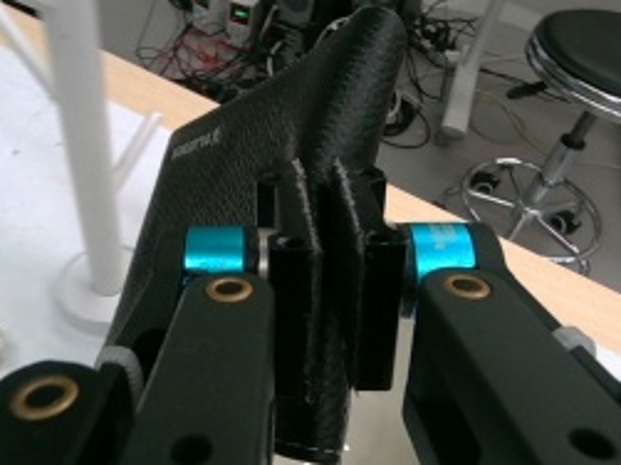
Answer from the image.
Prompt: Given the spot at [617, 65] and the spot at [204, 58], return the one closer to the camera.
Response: spot at [617, 65]

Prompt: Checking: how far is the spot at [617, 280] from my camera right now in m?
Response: 1.28

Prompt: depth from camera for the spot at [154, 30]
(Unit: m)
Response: 1.71

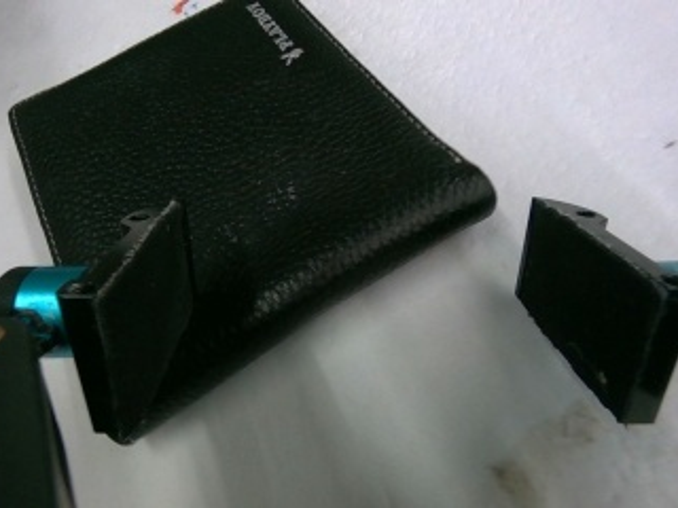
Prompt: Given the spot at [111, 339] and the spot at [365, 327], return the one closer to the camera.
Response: spot at [111, 339]

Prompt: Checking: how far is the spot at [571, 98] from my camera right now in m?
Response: 0.13

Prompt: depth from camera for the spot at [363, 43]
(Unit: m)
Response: 0.15

